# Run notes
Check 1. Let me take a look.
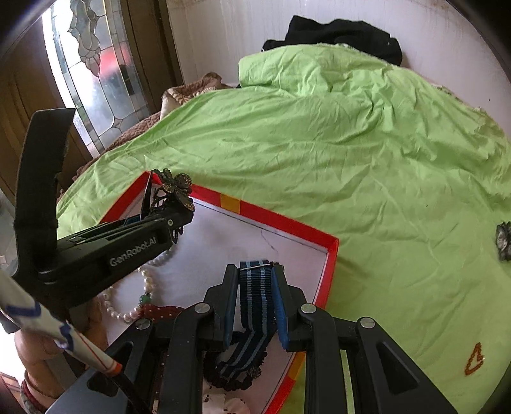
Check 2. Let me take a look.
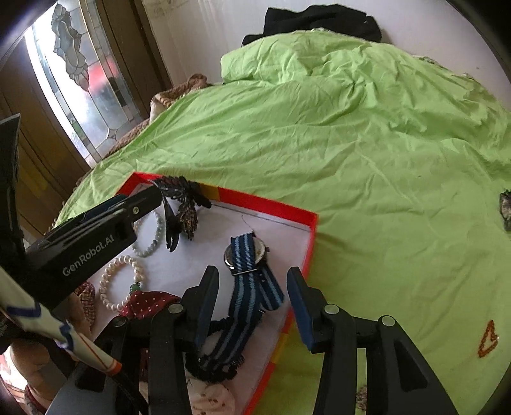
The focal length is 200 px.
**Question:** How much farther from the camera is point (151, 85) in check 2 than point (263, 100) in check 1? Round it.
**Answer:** 36 cm

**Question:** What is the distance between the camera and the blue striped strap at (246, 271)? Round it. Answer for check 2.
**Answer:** 16 cm

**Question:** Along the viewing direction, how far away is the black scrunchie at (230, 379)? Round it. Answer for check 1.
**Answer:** 12 cm

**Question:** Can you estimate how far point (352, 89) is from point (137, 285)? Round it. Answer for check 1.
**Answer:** 51 cm

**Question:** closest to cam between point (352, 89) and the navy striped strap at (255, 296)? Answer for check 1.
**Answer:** the navy striped strap at (255, 296)

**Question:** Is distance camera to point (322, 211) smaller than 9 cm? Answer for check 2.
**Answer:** nope

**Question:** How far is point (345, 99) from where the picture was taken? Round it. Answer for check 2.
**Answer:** 30 cm

